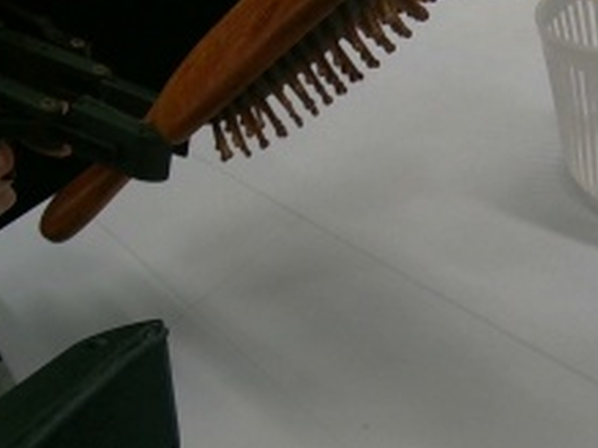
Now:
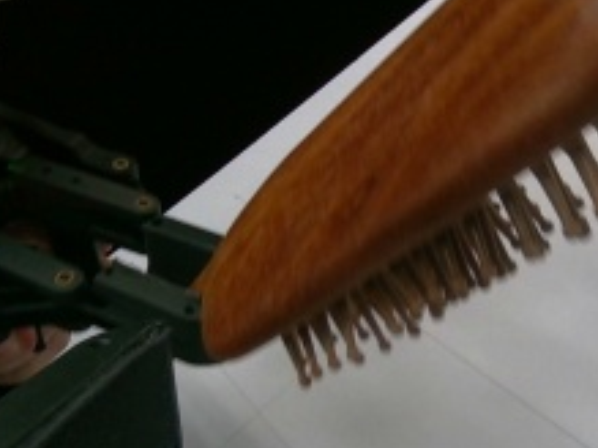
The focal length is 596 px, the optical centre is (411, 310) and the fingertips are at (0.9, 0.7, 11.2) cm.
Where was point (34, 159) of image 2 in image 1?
[9, 31]
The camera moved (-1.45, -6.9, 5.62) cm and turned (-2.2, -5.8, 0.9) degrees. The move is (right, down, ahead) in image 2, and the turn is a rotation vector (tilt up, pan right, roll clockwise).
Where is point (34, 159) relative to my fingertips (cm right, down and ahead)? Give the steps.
Match in image 1: (9, 31)
Lens distortion: small
Without the rotation = (9, 31) rotated by (2.2, 5.8, -0.9) degrees = (81, 26)
Parallax in y = 26 - 159 = -133 px
Pixels from centre = 26 - 310 = -284 px
Depth = (focal length · move down - pixels from centre · move ahead) / parallax = (596 · (-6.9) - (-284) · 5.62) / (-133) = (-4112.4 - (-1596.08)) / (-133) = -2516.32 / (-133) = 18.9 cm
Right of the camera = (x - centre x) · depth / focal length = (34 - 411) · 18.9 / 596 = -12.0 cm
Down from the camera = (y - centre y) · depth / focal length = (159 - 310) · 18.9 / 596 = -4.8 cm
Offset = (right, down, depth) - fingertips = (-12.0, -4.8, 18.9) - (0.9, 0.7, 11.2) = (-12.9, -5.5, 7.7) cm
Between the fingers? no
